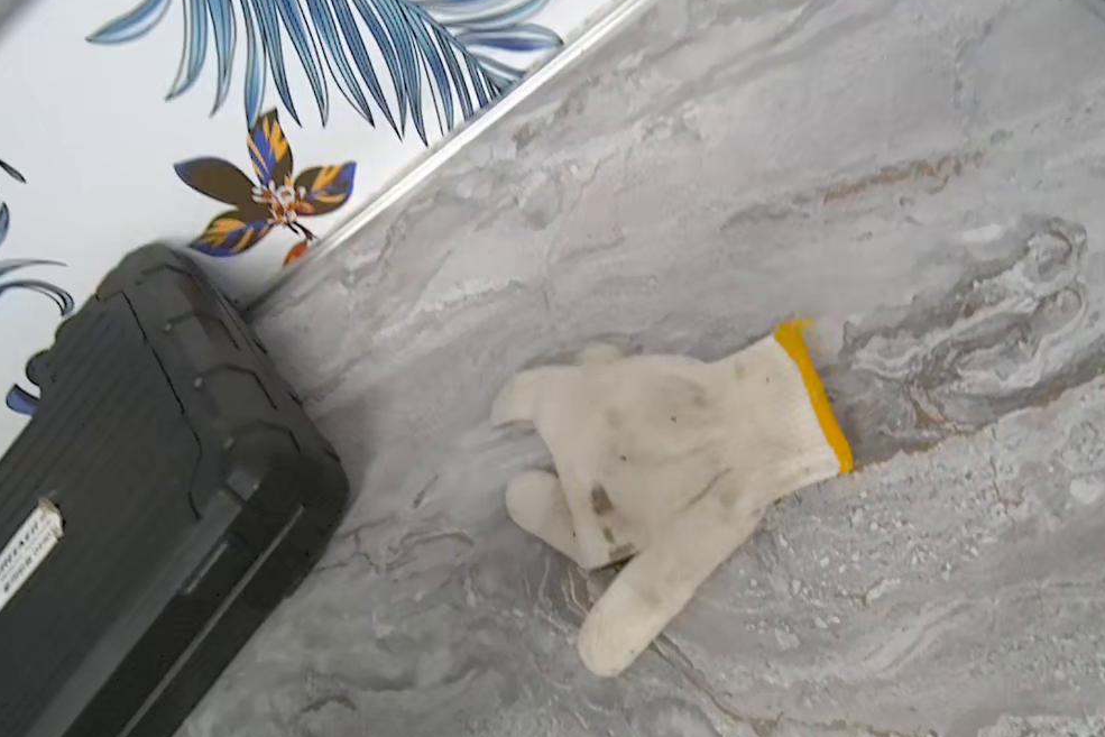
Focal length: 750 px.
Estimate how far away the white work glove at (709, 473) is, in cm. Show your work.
Physical span: about 16.3 cm
Edges: (532, 535), (841, 427)
Span in the image = sqrt((841 - 532)^2 + (535 - 427)^2) = 327 px
Distance from the camera = focal length * physical span / span in the image = 750 * 16.3 / 327 = 37.4 cm
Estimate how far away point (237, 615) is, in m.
0.438
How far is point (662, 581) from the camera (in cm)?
34.4
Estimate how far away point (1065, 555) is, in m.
0.289
